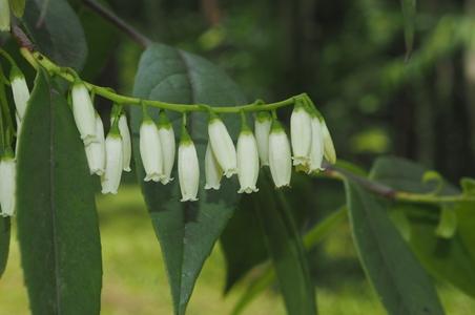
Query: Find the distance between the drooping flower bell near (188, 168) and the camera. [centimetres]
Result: About 28 cm
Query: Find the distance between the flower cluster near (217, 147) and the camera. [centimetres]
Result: About 28 cm
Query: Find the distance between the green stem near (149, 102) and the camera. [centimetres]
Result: About 27 cm
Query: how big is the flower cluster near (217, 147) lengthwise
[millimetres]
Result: About 53 mm
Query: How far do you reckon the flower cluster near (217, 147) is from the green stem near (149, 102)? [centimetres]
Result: About 2 cm
